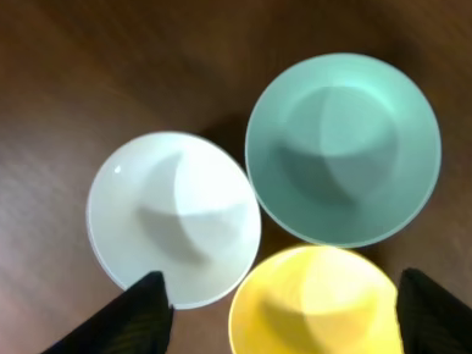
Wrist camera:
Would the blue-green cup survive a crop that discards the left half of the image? yes
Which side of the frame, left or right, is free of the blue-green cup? left
